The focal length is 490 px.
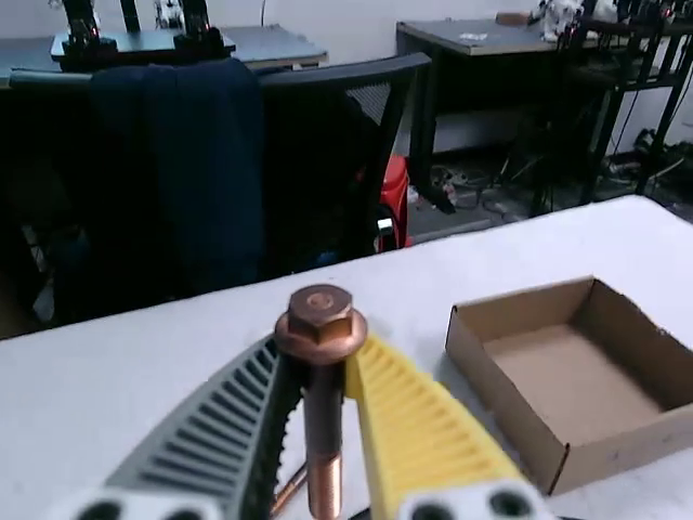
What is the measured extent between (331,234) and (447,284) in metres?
0.20

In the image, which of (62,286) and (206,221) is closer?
(206,221)

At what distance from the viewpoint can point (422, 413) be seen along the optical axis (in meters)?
0.10

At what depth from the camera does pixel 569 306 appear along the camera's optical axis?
1.370 ft

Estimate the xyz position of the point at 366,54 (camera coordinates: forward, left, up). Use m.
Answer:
(1.551, -0.087, 0.631)

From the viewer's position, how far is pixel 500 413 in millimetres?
321

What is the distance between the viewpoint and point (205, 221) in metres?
0.41

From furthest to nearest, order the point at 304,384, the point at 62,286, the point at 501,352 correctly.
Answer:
the point at 62,286 > the point at 501,352 > the point at 304,384

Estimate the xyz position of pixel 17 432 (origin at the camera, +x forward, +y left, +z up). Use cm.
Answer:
(30.2, 19.7, -10.9)

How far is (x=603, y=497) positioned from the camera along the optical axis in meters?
0.30

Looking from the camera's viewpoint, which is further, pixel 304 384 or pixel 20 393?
pixel 20 393

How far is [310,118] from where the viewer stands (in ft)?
1.58

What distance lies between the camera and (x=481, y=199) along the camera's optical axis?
1725mm

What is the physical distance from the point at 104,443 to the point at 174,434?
25.5cm

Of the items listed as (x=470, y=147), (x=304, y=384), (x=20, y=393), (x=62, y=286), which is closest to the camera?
(x=304, y=384)

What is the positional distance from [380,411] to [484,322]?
0.32 metres

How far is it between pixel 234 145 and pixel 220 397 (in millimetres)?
325

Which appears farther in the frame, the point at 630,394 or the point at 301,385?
the point at 630,394

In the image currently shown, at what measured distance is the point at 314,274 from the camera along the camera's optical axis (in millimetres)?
450

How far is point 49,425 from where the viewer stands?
308 millimetres

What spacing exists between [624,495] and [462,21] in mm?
1605

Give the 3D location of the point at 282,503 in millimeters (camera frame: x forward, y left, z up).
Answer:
(286, 33, -144)

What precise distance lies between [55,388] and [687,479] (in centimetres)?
42.1
